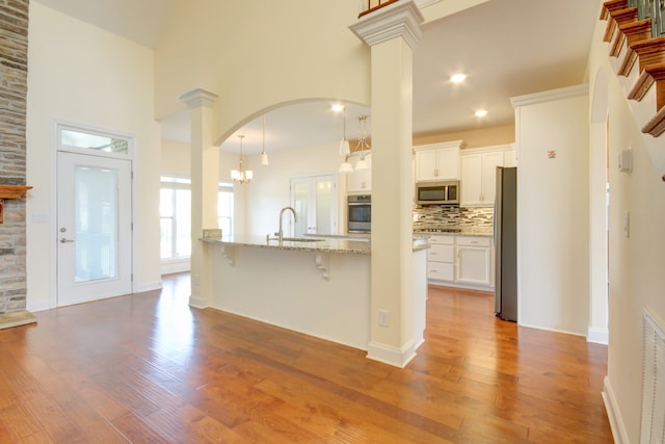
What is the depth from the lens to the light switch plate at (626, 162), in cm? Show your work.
Edge pixels: (625, 149), (625, 172)
Physical size parallel to the image plane ≈ 11.8 cm
Size in the image = 172 - 149 = 23 px
Focal length ≈ 310 px
Depth = focal length · physical size / size in the image = 310 · 11.8 / 23 = 159.0 cm
